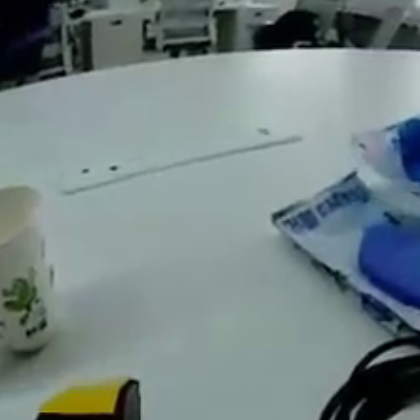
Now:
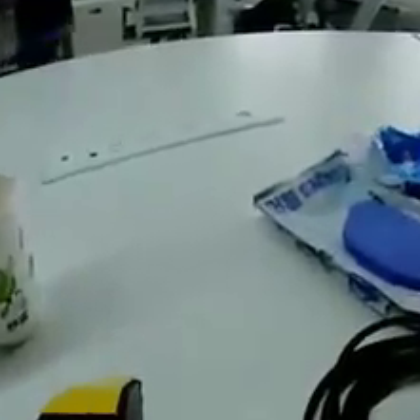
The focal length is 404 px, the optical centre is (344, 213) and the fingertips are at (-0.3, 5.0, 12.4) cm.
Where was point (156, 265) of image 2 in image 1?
[174, 279]
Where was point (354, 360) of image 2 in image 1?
[365, 377]
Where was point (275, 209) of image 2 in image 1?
[292, 228]
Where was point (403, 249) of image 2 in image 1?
[416, 271]
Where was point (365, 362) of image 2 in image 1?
[376, 379]
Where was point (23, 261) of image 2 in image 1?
[44, 271]
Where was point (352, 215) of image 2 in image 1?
[368, 236]
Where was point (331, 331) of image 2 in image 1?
[343, 349]
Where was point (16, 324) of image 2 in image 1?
[34, 331]
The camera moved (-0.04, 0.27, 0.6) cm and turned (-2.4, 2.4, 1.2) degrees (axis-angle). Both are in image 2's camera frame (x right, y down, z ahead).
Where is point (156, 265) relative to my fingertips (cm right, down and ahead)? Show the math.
Match in image 1: (174, 279)
Lens distortion: too large to triangulate
Depth by eye: about 24.8 cm
Right of the camera: about -12.5 cm
Down from the camera: about 3.5 cm
From the fingertips = (right, down, depth) - fingertips = (-12.5, 3.5, 24.8) - (-0.3, 5.0, 12.4) = (-12.2, -1.5, 12.4) cm
Between the fingers? no
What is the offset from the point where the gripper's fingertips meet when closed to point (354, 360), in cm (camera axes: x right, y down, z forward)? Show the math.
Match in image 1: (365, 377)
Lens distortion: too large to triangulate
Depth by eye: about 19.9 cm
Right of the camera: about 0.5 cm
Down from the camera: about 7.6 cm
From the fingertips = (right, down, depth) - fingertips = (0.5, 7.6, 19.9) - (-0.3, 5.0, 12.4) = (0.8, 2.6, 7.5) cm
Between the fingers? no
